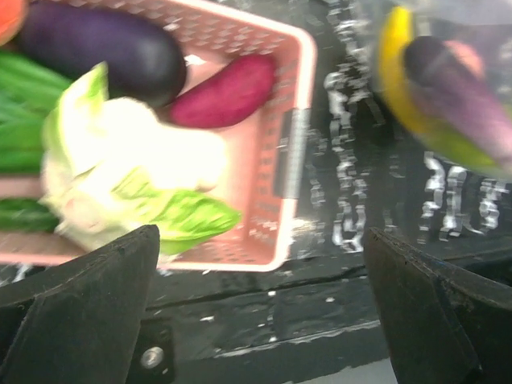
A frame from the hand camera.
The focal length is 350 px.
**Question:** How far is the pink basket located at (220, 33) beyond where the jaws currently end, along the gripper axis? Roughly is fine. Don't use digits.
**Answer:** twenty-two centimetres

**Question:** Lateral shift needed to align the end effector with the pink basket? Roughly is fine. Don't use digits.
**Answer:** four centimetres to the left

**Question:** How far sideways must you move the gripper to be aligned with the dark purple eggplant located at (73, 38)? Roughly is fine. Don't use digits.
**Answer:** fourteen centimetres to the left

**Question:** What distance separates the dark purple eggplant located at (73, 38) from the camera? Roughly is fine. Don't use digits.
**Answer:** twenty-five centimetres

